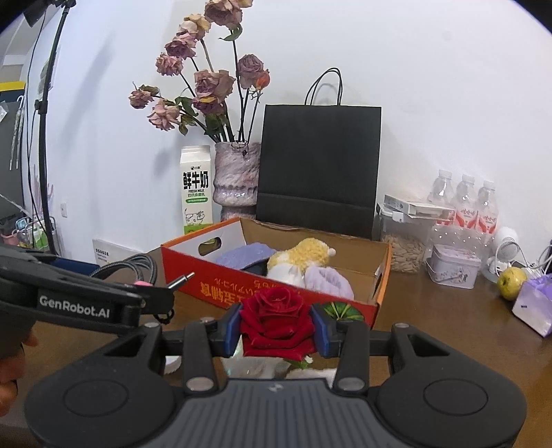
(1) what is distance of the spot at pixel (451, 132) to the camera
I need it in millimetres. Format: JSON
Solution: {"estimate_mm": 442}
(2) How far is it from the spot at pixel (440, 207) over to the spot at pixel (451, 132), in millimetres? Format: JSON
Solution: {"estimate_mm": 227}
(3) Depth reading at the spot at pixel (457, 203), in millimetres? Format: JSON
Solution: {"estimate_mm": 465}
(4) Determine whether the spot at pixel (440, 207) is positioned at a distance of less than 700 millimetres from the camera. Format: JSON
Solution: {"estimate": true}
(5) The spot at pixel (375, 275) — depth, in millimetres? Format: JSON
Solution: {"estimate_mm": 452}
